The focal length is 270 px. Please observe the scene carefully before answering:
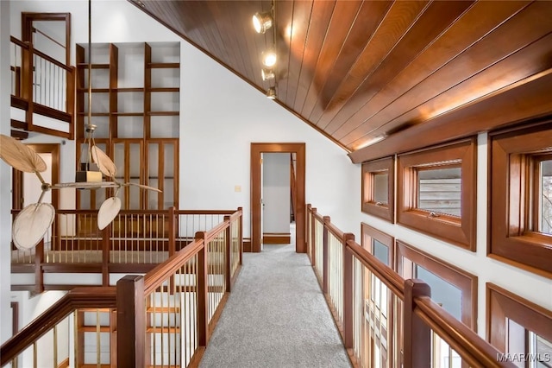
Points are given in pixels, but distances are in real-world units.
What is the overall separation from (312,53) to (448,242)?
2.01m

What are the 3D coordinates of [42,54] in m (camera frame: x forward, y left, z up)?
(4.29, 3.72, 2.05)

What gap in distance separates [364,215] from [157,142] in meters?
4.13

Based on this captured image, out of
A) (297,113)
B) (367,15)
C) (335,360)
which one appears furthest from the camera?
(297,113)

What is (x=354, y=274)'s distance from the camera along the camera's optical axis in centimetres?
201

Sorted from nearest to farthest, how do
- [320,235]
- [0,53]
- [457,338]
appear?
[457,338], [0,53], [320,235]

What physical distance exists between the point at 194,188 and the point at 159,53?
2808mm

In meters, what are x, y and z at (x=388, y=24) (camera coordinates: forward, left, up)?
(1.56, -0.65, 0.92)

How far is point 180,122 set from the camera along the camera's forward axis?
521 centimetres

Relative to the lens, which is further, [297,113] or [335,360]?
[297,113]

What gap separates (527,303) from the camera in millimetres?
1521

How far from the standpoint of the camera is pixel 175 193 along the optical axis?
524cm

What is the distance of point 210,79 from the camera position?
5.15 meters

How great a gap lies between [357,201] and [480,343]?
4.27 m

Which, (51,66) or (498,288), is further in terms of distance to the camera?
(51,66)

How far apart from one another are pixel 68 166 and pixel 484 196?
6.51 m

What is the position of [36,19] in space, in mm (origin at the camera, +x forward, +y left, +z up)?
(5273, 4683, 3215)

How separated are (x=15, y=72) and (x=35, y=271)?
3095 mm

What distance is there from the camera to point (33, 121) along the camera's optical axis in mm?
4375

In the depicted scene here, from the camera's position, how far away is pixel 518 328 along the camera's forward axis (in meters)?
1.66

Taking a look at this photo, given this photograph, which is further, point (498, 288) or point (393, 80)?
point (393, 80)

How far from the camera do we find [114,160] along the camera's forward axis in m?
5.34

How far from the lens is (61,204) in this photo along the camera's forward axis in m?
5.33
